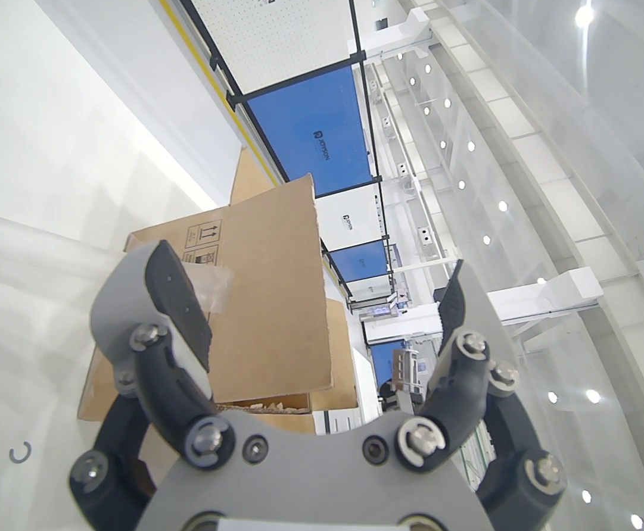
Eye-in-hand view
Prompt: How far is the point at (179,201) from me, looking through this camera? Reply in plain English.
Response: Around 0.51 m.

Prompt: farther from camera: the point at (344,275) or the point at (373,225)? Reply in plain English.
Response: The more distant is the point at (344,275).

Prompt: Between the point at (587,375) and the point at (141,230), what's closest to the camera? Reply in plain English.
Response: It's the point at (141,230).

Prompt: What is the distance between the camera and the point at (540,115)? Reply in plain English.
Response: Depth: 4.67 m.

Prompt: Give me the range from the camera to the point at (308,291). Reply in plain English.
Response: Depth: 0.27 m.

